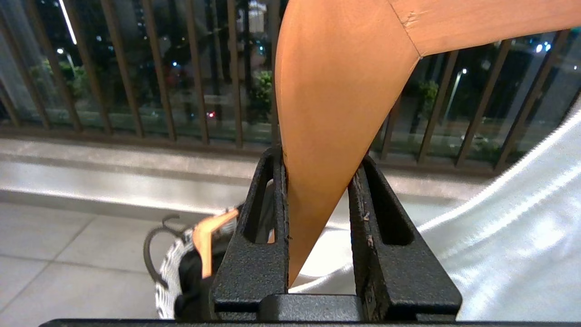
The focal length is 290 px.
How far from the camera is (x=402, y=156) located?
102.5 cm

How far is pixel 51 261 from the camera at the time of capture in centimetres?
101.1

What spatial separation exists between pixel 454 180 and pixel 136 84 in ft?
3.72

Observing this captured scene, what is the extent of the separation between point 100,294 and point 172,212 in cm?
34.9

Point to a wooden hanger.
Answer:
(335, 91)

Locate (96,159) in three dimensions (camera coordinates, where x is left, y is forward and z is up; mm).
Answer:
(717, 1060, 21)

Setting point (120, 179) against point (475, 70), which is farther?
point (120, 179)

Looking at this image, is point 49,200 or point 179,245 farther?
point 49,200

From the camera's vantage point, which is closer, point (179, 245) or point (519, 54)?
point (179, 245)

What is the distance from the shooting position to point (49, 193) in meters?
1.19

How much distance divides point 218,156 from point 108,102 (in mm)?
440

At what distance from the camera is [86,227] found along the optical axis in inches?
45.11

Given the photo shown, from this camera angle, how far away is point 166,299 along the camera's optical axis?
0.60m

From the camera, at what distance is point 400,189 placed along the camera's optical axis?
37.95 inches

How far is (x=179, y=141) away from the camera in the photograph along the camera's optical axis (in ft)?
3.53

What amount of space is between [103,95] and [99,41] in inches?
7.46

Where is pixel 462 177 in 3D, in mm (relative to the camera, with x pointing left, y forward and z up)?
(-569, 988, -40)

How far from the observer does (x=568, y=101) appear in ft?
2.90
